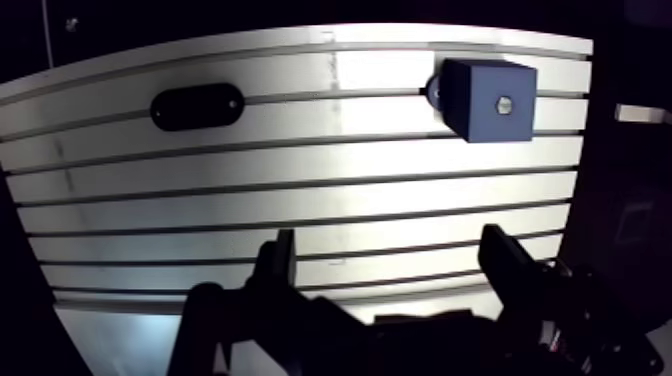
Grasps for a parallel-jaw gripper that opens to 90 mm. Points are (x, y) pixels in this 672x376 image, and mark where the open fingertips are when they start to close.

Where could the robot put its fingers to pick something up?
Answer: [[193, 76], [200, 135]]

